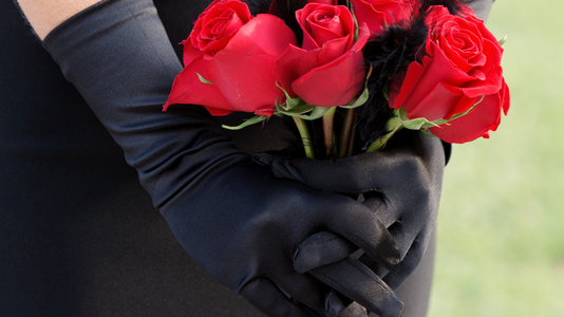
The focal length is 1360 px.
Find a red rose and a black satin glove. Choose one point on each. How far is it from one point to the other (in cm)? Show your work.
Red rose: at (455, 78), depth ~ 87.7 cm
Black satin glove: at (221, 180), depth ~ 93.9 cm
Gap across the image ~ 17.1 cm
Depth gap = 93.9 - 87.7 = 6.2 cm
Straight-line distance = sqrt(gap across the image**2 + depth gap**2) = sqrt(17.1**2 + 6.2**2) = 18.2 cm
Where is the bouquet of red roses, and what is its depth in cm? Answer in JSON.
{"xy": [343, 87], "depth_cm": 88.2}
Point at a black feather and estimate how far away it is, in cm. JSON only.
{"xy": [388, 71], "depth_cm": 90.7}
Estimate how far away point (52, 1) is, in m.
0.96
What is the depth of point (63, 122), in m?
1.04
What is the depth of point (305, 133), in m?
0.95
